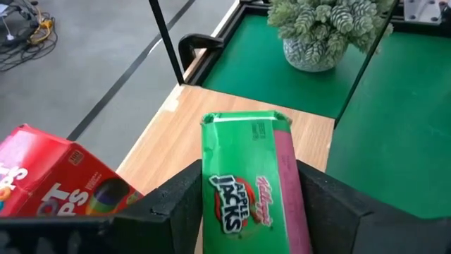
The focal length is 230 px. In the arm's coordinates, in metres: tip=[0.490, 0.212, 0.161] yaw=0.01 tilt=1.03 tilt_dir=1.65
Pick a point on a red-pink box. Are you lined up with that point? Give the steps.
Red-pink box: at (60, 179)
Where the gripper would land if it went straight down: (248, 169)
Gap right in the image ≈ -0.096 m
Gap up in the image ≈ -0.002 m
Image right, in the arm's axes = (cos(yaw), sin(yaw)) = (cos(0.01), sin(0.01)) = (1.000, 0.010)
Image up, in the arm's axes = (-sin(yaw), cos(yaw)) = (-0.010, 1.000)
Move = gap right * image right + gap up * image up = -0.096 * (1.000, 0.010) + (-0.002) * (-0.010, 1.000) = (-0.096, -0.003) m
Goal = tip + move = (0.490, 0.212) + (-0.096, -0.003) = (0.394, 0.209) m
Length of the move = sqrt((-0.096)^2 + (-0.003)^2) = 0.096 m
Lined up (within 0.02 m)? 0.096 >= 0.02, so no
